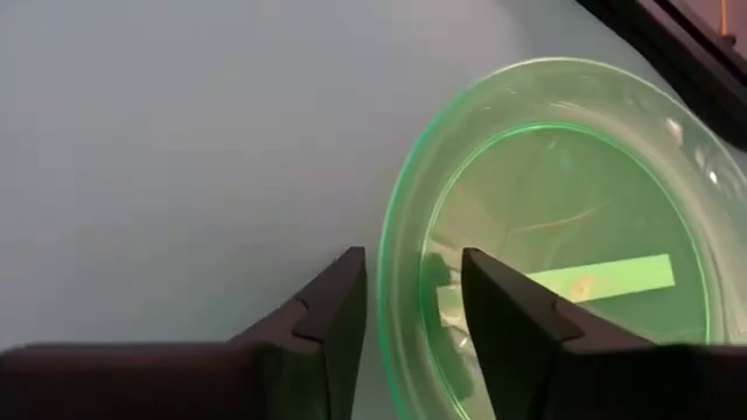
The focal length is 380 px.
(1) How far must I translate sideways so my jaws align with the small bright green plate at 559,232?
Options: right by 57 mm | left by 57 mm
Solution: right by 57 mm
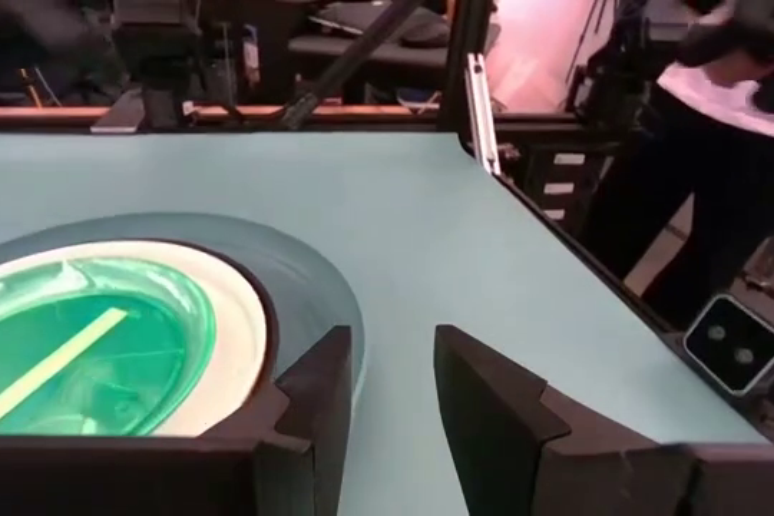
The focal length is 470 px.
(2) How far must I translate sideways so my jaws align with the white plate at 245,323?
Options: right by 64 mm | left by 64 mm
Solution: left by 64 mm
